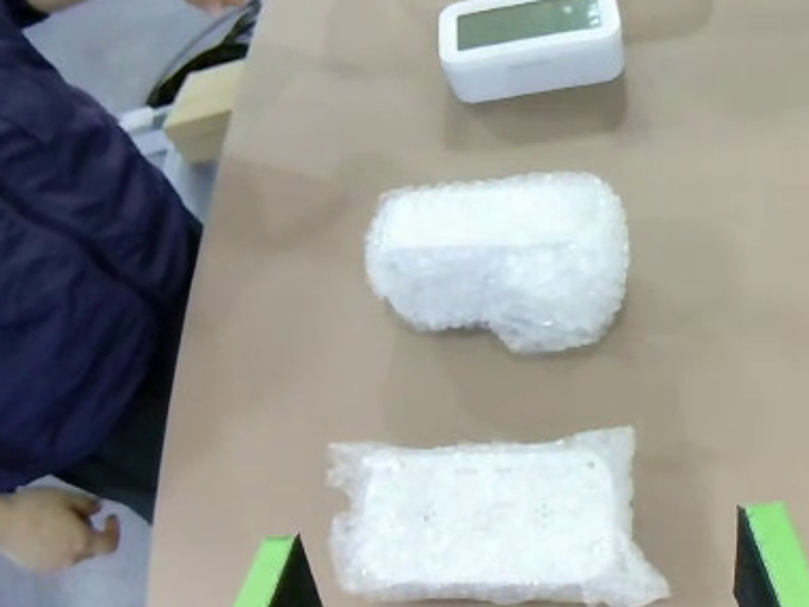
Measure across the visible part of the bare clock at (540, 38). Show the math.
True size ≈ 13.6 cm
Edge pixels: (439, 55), (620, 26)
Size in pixels = √((620 - 439)² + (55 - 26)²) = 183 px
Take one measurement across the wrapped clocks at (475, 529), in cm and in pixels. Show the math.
True size ≈ 16.2 cm
Edge pixels: (330, 537), (630, 521)
Size in pixels = √((630 - 330)² + (537 - 521)²) = 300 px
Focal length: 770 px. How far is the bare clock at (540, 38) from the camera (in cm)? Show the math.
Depth = focal length · true size / size in pixels = 770 · 13.6 / 183 = 57.2 cm
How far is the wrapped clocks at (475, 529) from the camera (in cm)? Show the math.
Depth = focal length · true size / size in pixels = 770 · 16.2 / 300 = 41.6 cm
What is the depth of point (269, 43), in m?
0.674
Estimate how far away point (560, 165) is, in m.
0.546
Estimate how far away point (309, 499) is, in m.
0.477
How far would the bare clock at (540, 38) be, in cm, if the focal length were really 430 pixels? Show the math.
Depth = focal length · true size / size in pixels = 430 · 13.6 / 183 = 32.0 cm
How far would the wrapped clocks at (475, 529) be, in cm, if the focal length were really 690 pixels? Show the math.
Depth = focal length · true size / size in pixels = 690 · 16.2 / 300 = 37.3 cm
